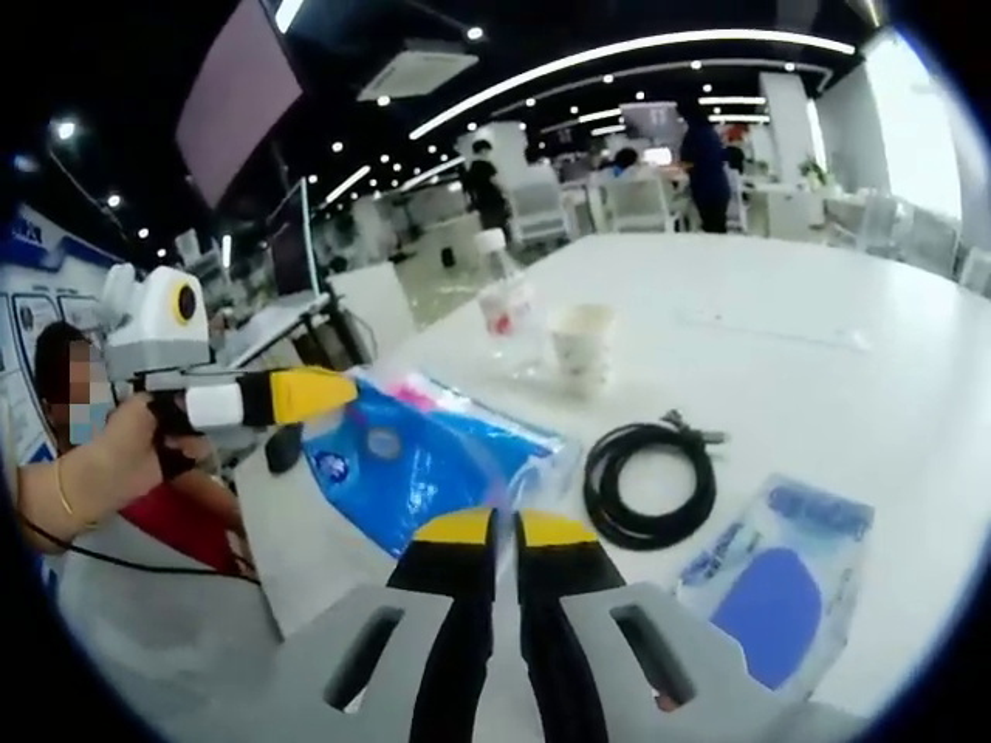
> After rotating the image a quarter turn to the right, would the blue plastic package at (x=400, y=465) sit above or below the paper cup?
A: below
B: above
B: above
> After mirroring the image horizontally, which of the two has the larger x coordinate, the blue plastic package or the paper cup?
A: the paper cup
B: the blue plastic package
B: the blue plastic package
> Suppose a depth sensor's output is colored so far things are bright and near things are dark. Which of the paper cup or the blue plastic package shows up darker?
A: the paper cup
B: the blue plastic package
B: the blue plastic package
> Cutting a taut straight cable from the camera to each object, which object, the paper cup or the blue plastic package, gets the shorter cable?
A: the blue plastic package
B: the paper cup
A: the blue plastic package
